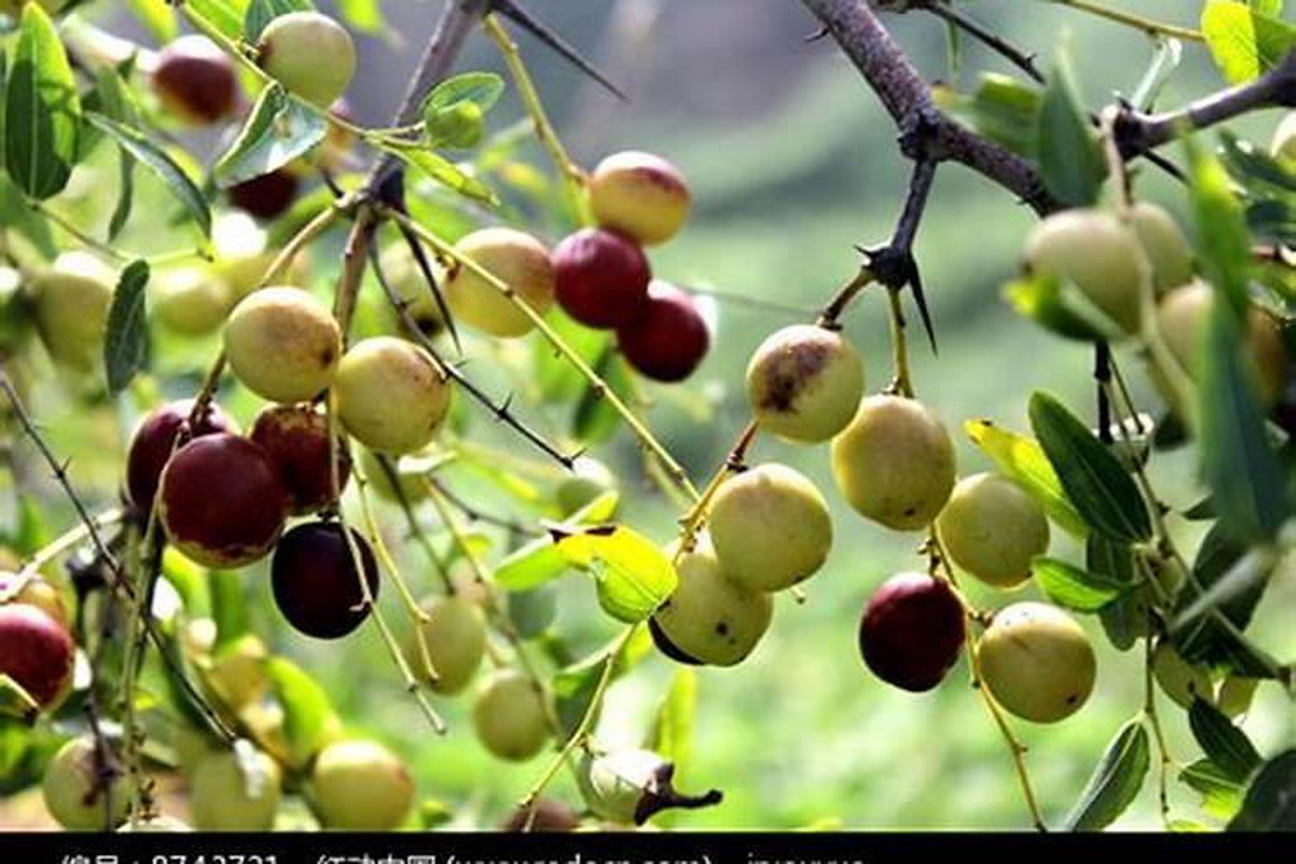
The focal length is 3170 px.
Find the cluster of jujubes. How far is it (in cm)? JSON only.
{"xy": [626, 270], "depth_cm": 57.0}
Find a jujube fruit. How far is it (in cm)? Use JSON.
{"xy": [894, 462], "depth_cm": 47.1}
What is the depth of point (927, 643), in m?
0.494
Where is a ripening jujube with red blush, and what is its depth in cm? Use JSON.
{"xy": [222, 501], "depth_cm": 48.3}
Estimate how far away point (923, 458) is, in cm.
47.1
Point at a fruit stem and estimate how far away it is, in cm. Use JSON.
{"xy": [562, 349], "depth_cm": 49.4}
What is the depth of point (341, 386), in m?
0.494
